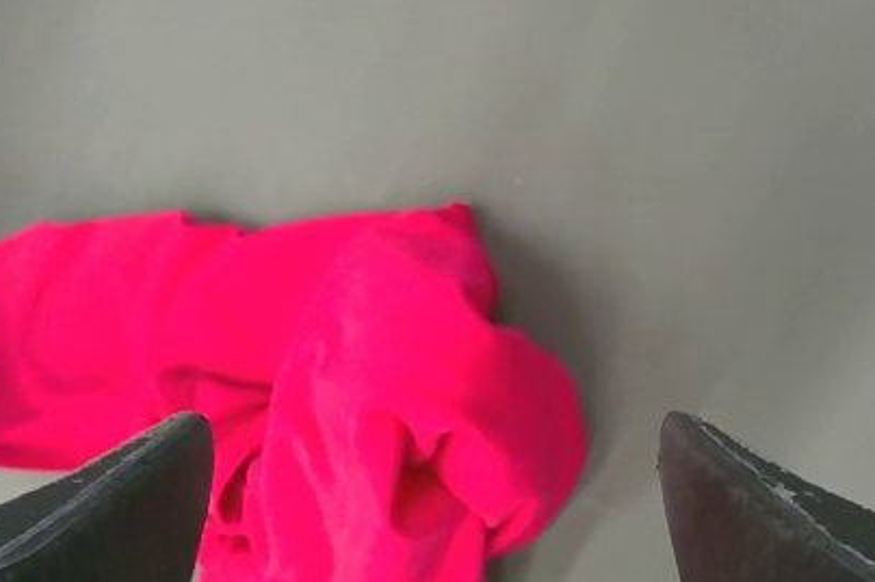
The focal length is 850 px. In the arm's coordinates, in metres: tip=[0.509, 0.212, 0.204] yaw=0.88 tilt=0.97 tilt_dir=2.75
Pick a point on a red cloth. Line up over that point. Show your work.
Red cloth: at (399, 440)
Spot straight below the gripper: (629, 387)
Gap right in the image ≈ -0.058 m
Gap up in the image ≈ -0.015 m
Image right, in the arm's axes = (cos(yaw), sin(yaw)) = (cos(0.88), sin(0.88)) = (0.637, 0.771)
Image up, in the arm's axes = (-sin(yaw), cos(yaw)) = (-0.771, 0.637)
Move = gap right · image right + gap up · image up = -0.058 · (0.637, 0.771) + (-0.015) · (-0.771, 0.637) = (-0.025, -0.054) m
Target = tip + move = (0.509, 0.212) + (-0.025, -0.054) = (0.484, 0.158) m
Length of the move = √((-0.025)² + (-0.054)²) = 0.060 m
Lined up before the move (within 0.02 m)? 0.060 ≥ 0.02, so no
